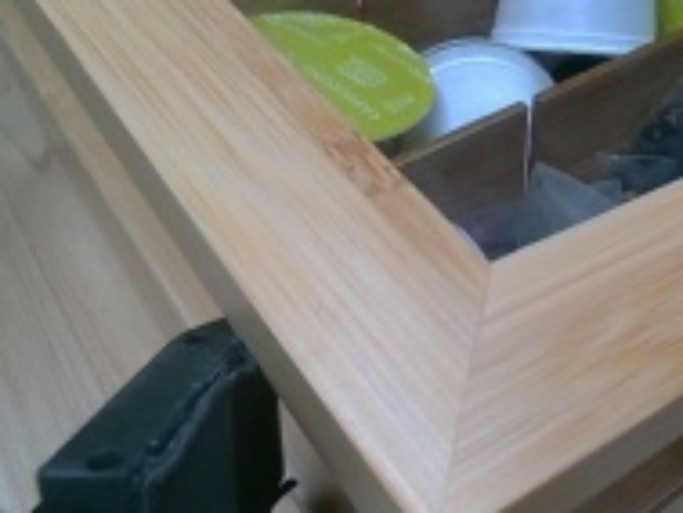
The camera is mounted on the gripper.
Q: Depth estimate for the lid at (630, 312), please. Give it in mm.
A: Approx. 77 mm
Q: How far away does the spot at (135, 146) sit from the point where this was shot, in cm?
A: Approx. 10.1 cm
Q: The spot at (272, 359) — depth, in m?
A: Approx. 0.082 m
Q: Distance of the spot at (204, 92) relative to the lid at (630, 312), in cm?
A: Approx. 6.1 cm
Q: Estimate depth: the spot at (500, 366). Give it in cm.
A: Approx. 7.3 cm
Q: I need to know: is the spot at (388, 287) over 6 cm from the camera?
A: Yep
